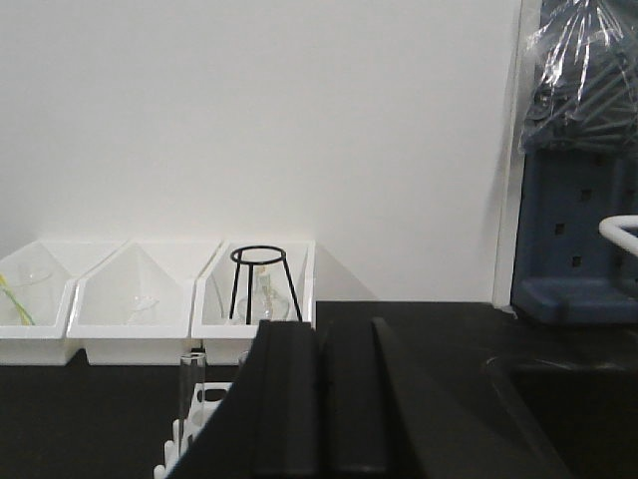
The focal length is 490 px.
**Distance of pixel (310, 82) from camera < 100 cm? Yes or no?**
Yes

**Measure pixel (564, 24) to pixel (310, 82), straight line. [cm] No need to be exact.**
I'd say 37 cm.

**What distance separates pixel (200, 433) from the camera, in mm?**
The camera is 76 mm from pixel (200, 433).

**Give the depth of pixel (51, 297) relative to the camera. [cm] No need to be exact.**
Its depth is about 73 cm.

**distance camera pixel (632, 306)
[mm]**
752 mm.

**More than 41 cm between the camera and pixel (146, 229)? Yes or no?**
Yes

